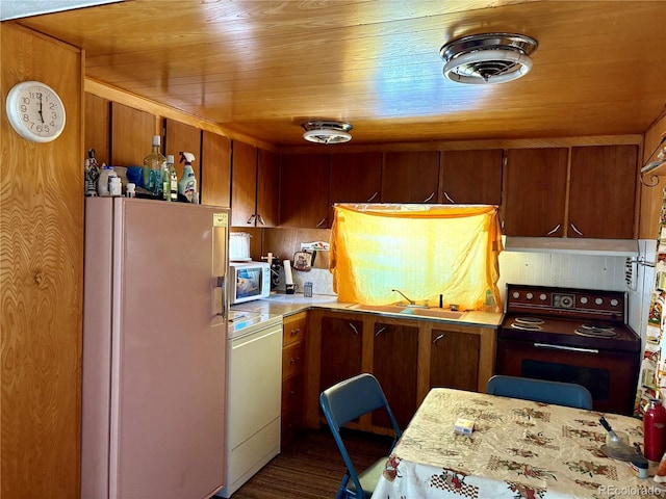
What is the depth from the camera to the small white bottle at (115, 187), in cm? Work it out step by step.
Edges: (115, 176), (115, 196)
Real size parallel to the image plane ≈ 8.6 cm
Apparent size = 196 − 176 = 20 px
Focal length ≈ 500 px
Depth = focal length × real size / apparent size = 500 × 8.6 / 20 = 215.0 cm
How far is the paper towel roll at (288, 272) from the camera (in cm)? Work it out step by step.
Edges: (287, 259), (289, 284)
Real size parallel to the image plane ≈ 21.1 cm
Apparent size = √((289 − 287)² + (284 − 259)²) = 25 px
Depth = focal length × real size / apparent size = 500 × 21.1 / 25 = 422.0 cm
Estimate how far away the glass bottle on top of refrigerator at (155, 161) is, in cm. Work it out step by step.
Edges: (158, 134), (152, 193)
Real size parallel to the image plane ≈ 28.2 cm
Apparent size = √((158 − 152)² + (193 − 134)²) = 59 px
Depth = focal length × real size / apparent size = 500 × 28.2 / 59 = 239.0 cm
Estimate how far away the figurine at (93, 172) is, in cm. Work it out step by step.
Edges: (91, 148), (91, 196)
Real size parallel to the image plane ≈ 20.1 cm
Apparent size = 196 − 148 = 48 px
Depth = focal length × real size / apparent size = 500 × 20.1 / 48 = 209.4 cm
